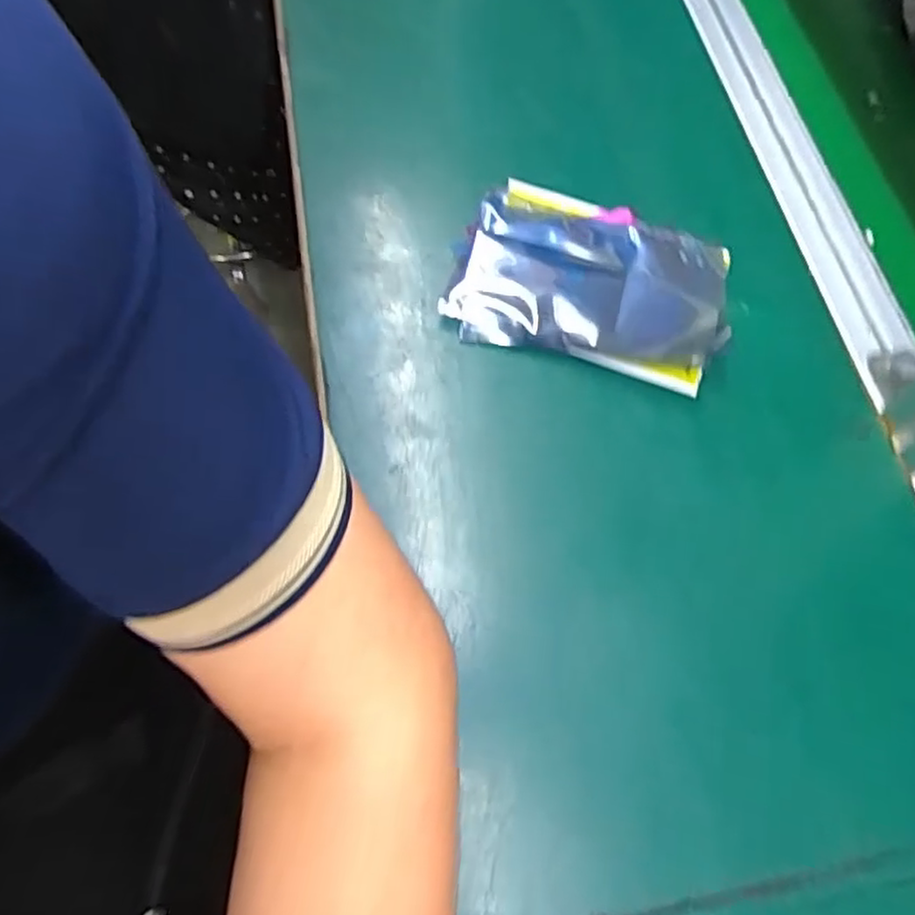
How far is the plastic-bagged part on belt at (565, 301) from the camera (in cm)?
38.9
